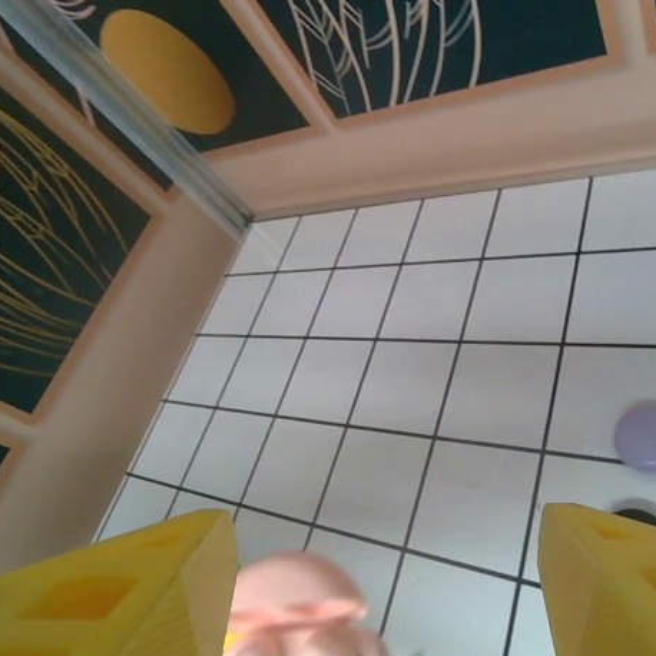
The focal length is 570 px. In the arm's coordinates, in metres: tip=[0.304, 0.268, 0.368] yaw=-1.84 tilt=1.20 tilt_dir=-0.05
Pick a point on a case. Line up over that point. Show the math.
Case: at (302, 606)
Going straight down, the gripper lands: below the picture
Gap right in the picture ≈ -0.053 m
Gap up in the picture ≈ 0.005 m
Picture right, in the arm's axes = (cos(yaw), sin(yaw)) = (cos(-1.84), sin(-1.84)) = (-0.266, -0.964)
Picture up, in the arm's axes = (-sin(yaw), cos(yaw)) = (0.964, -0.266)
Move = gap right * picture right + gap up * picture up = -0.053 * (-0.266, -0.964) + 0.005 * (0.964, -0.266) = (0.019, 0.050) m
Target = tip + move = (0.304, 0.268) + (0.019, 0.050) = (0.323, 0.318) m
Distance to move = sqrt(0.019^2 + 0.050^2) = 0.053 m
Lined up to begin with (within 0.02 m)? 0.053 >= 0.02, so no
